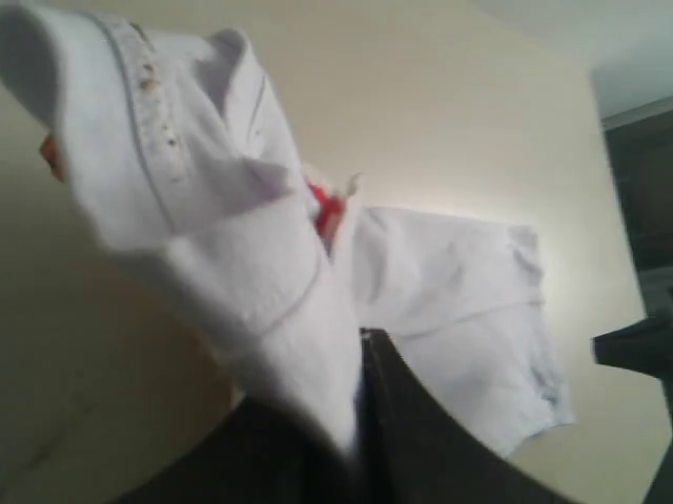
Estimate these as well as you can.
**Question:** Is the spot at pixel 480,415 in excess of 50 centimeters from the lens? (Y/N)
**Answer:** N

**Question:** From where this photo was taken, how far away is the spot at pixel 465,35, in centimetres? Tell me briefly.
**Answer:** 66.2 centimeters or so.

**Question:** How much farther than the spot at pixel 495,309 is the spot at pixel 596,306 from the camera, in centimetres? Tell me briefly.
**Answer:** 29.7 centimeters.

